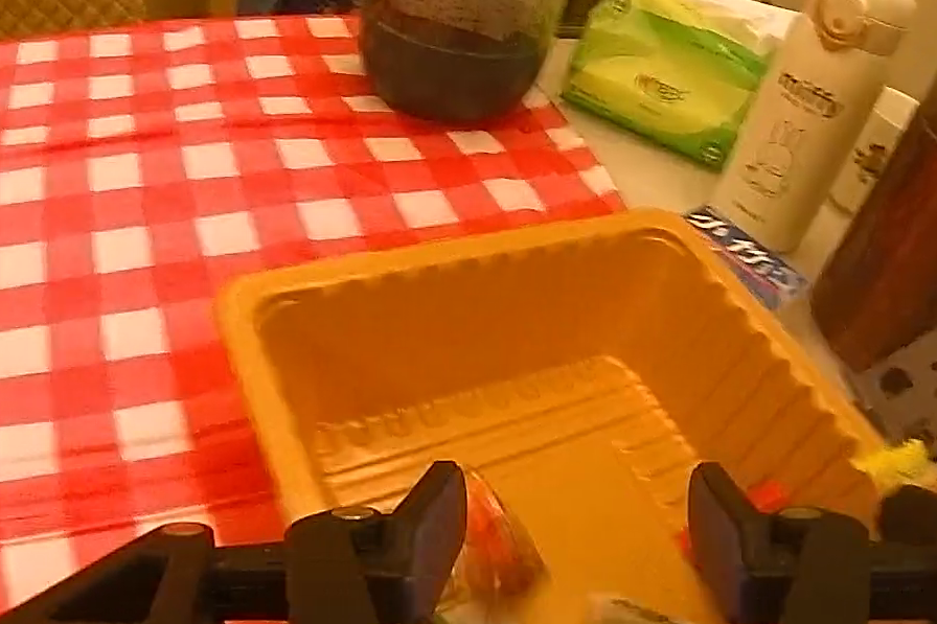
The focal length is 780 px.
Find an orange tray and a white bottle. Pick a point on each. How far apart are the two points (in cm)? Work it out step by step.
Orange tray: pixel (575, 361), depth ≈ 36.5 cm
White bottle: pixel (819, 92), depth ≈ 41.7 cm
Offset in the image plane ≈ 19.9 cm
Depth offset = 41.7 - 36.5 = 5.2 cm
Distance = sqrt(offset in the image plane^2 + depth offset^2) = sqrt(19.9^2 + 5.2^2) = 20.6 cm
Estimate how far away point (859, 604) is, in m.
0.08
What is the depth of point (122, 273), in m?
0.32
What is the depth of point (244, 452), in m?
0.28
